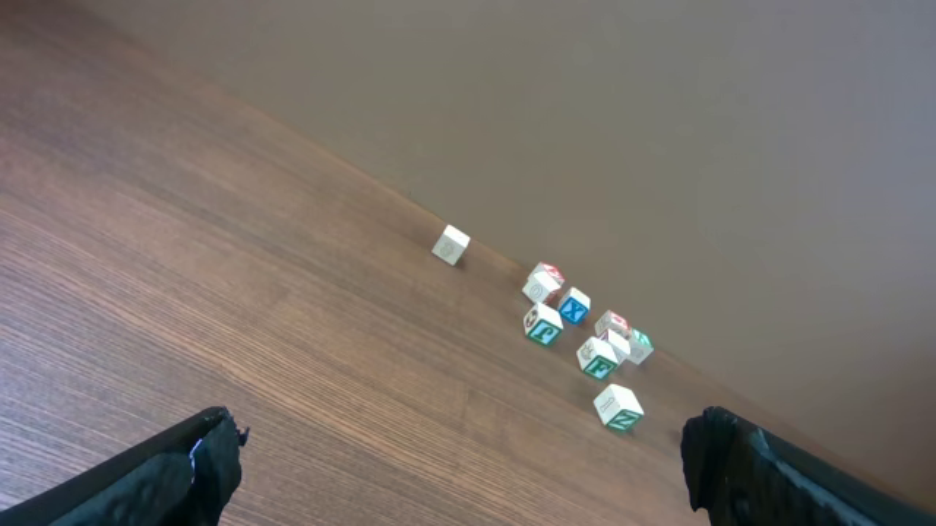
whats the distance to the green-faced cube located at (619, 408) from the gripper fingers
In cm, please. 39.7 cm from the fingertips.
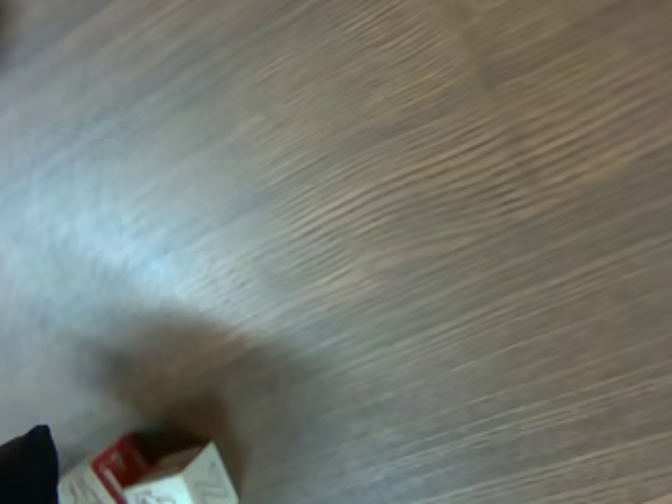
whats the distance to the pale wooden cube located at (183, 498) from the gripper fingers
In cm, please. 20.6 cm from the fingertips.
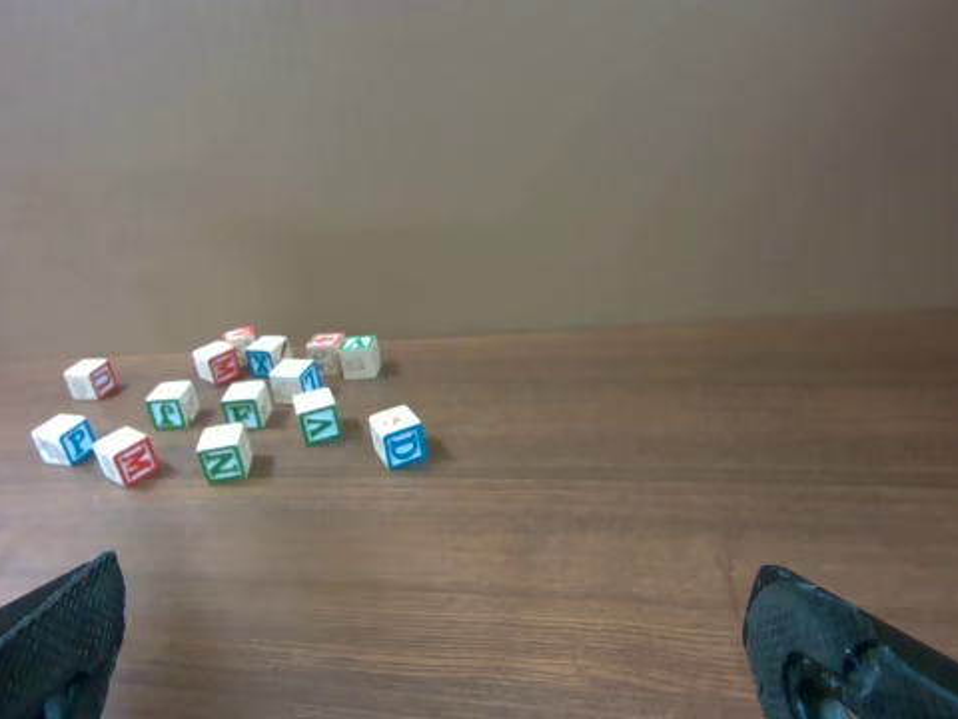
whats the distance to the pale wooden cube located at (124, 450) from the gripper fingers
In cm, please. 44.4 cm from the fingertips.
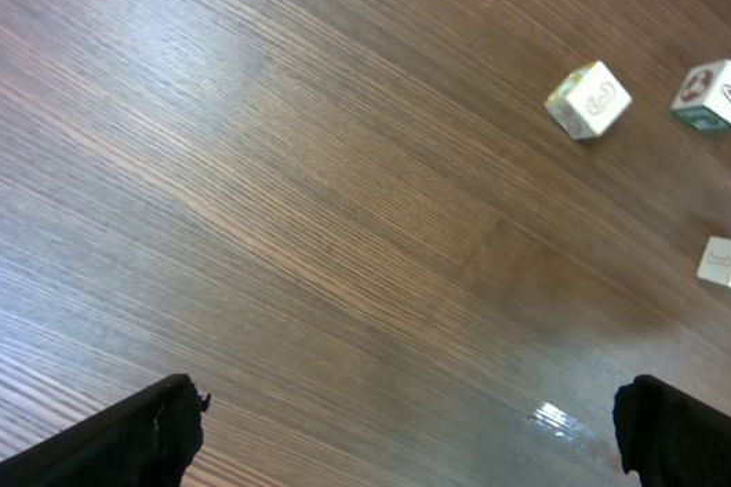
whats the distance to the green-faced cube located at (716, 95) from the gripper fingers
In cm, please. 27.6 cm from the fingertips.
